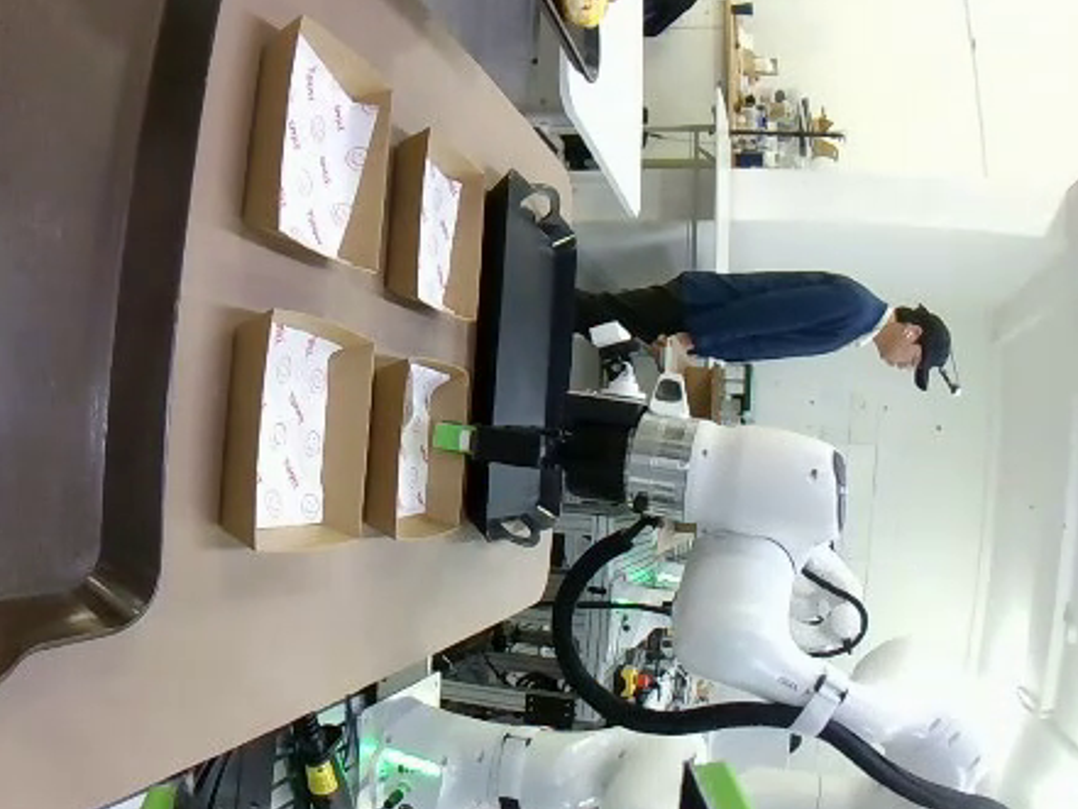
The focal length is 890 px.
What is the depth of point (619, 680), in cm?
272.4
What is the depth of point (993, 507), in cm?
443.9
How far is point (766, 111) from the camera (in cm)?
418.1
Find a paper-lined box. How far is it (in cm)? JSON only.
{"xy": [294, 472], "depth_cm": 59.7}
